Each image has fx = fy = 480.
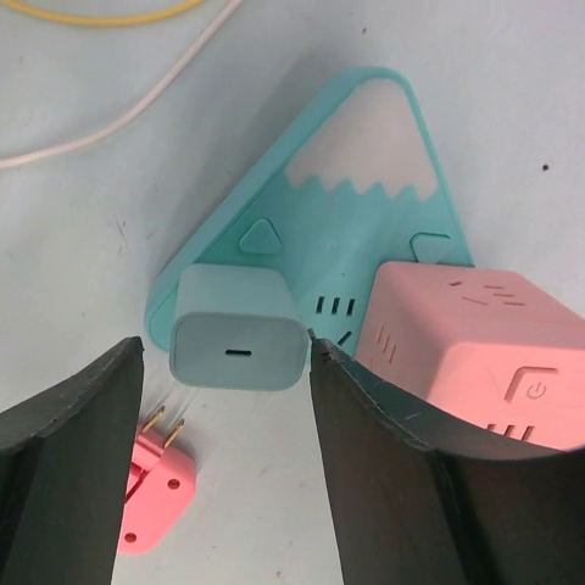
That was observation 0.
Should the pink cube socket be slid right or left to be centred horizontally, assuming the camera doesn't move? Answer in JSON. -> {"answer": "left"}
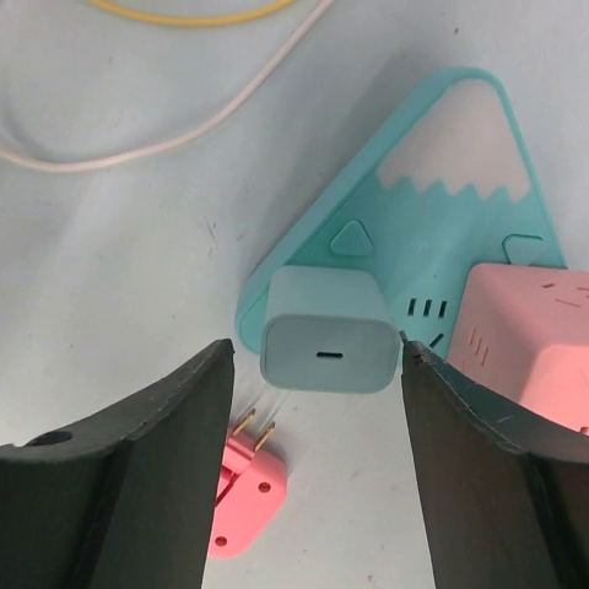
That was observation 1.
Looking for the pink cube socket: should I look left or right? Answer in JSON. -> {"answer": "right"}
